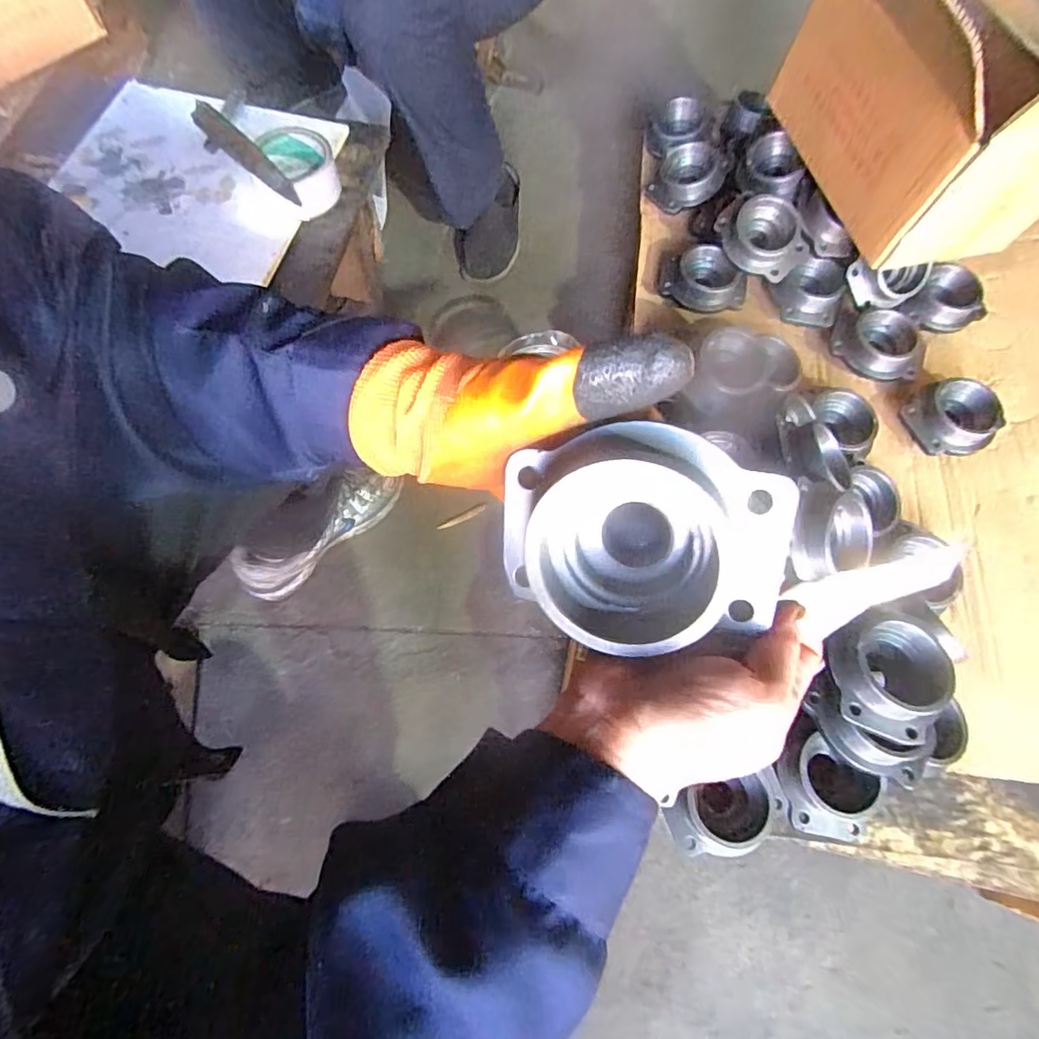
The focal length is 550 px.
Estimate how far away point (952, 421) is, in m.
0.696
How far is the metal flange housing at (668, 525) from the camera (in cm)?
25.2
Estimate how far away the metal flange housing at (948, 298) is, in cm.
79.6
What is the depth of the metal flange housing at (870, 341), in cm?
77.2
